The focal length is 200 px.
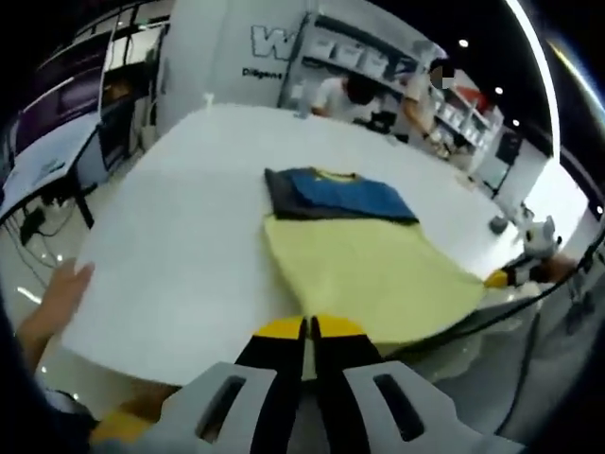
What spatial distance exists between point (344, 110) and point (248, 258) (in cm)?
148.7

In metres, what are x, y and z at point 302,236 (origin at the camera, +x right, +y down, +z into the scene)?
(-0.006, 0.014, 0.303)

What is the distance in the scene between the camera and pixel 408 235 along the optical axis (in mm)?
378

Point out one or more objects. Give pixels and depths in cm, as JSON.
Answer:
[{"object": "yellow garment", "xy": [378, 274], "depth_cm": 26.7}, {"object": "white desk", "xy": [170, 236], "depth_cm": 24.4}]

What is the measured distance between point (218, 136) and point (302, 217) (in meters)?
0.42

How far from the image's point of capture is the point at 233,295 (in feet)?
0.71

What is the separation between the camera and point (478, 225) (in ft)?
2.09

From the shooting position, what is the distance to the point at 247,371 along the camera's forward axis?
55 millimetres

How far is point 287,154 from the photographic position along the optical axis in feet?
1.76

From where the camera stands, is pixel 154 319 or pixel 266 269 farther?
pixel 266 269

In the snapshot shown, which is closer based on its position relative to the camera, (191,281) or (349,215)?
(191,281)

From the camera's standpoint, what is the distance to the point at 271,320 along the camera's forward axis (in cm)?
20.7

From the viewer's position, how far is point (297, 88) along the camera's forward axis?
1728mm

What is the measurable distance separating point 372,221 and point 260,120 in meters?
0.67

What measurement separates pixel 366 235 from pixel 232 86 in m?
2.71

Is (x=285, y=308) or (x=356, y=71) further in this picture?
(x=356, y=71)

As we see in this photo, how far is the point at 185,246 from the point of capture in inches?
9.54

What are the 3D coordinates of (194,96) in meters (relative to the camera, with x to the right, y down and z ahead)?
(-1.364, -1.583, 1.779)
